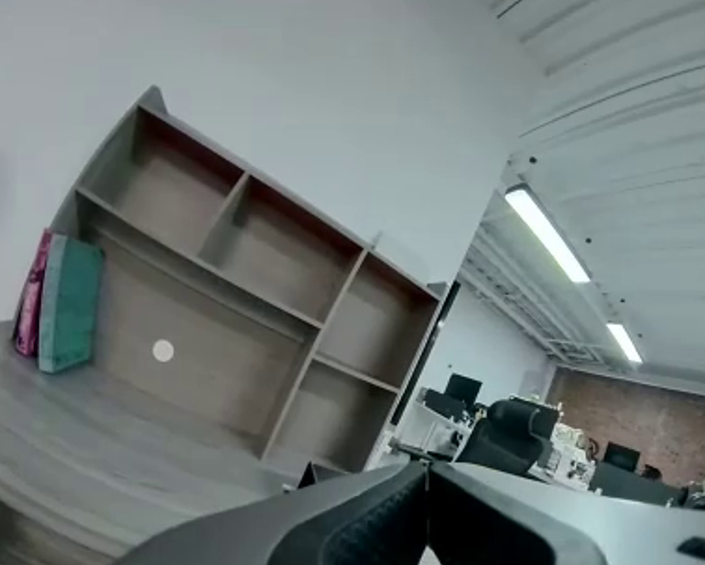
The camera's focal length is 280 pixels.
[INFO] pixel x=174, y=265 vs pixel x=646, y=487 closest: pixel x=174, y=265
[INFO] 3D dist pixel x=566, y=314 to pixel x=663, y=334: 1.47 metres
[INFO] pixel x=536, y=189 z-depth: 2.09 metres
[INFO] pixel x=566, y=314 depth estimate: 3.35 metres
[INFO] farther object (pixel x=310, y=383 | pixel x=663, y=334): pixel x=663, y=334
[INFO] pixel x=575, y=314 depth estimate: 3.19 metres
